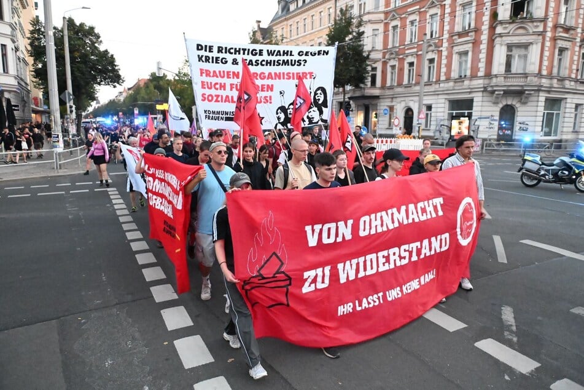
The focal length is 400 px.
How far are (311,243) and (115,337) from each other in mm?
2245

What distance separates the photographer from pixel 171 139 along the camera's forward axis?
33.8ft

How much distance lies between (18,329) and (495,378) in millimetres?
4628

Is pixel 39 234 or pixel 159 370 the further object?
pixel 39 234

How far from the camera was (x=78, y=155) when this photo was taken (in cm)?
1878

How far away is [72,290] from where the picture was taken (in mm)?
5160

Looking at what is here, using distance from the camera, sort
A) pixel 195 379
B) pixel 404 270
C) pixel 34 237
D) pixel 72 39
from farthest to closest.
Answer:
pixel 72 39 → pixel 34 237 → pixel 404 270 → pixel 195 379

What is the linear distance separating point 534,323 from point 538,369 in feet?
3.23

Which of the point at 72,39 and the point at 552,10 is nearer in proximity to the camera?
the point at 552,10

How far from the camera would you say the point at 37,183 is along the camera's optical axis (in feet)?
45.5

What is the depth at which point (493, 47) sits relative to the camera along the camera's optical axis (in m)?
31.5

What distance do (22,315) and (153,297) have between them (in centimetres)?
138

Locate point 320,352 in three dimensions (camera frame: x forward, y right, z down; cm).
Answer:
(376, 27, 148)

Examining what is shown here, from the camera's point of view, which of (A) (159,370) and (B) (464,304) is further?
(B) (464,304)

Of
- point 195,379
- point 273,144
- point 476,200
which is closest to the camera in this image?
point 195,379

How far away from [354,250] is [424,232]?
1.06 m

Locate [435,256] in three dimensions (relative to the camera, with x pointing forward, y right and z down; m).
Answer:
(4.58, 1.63, 0.70)

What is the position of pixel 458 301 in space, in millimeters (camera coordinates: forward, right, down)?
(4871, 2021, 1294)

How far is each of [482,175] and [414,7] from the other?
2823cm

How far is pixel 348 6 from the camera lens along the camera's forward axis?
42906 mm

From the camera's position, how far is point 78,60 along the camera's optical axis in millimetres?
41125

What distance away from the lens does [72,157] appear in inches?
807

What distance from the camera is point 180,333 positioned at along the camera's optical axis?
13.6 ft
